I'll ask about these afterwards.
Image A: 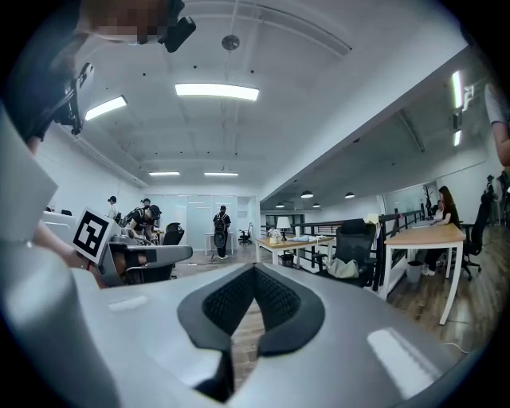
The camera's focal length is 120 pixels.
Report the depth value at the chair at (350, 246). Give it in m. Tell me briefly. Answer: Its depth is about 1.17 m.
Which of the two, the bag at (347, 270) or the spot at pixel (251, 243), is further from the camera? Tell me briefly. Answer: The spot at pixel (251, 243) is the farther one.
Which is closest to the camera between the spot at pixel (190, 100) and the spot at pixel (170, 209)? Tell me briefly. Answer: Should be the spot at pixel (190, 100).
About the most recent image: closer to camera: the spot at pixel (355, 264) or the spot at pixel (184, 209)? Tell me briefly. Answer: The spot at pixel (355, 264) is in front.
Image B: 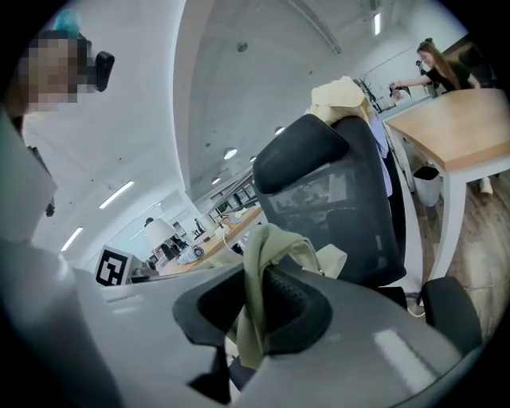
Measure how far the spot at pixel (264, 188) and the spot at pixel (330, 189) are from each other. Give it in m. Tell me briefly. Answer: Around 0.25 m.
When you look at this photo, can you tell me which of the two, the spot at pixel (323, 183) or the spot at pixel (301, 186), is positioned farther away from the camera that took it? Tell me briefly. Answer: The spot at pixel (301, 186) is farther.
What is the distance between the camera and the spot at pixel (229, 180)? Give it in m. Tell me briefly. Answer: It's roughly 6.95 m from the lens.
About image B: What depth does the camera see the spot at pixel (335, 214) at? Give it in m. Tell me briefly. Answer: Somewhere near 0.34 m.
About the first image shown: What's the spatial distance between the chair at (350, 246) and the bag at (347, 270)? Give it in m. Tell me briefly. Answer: Just about 0.40 m.
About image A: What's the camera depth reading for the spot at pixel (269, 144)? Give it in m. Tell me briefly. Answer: Roughly 3.91 m.
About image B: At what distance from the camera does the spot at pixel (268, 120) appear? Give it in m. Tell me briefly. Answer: Maybe 4.97 m.
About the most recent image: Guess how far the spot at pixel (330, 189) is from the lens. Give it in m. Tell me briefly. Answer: Roughly 0.35 m.
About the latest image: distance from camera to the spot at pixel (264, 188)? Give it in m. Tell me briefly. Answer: Roughly 0.48 m from the viewpoint.
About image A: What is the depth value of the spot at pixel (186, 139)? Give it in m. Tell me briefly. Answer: Roughly 3.34 m from the viewpoint.
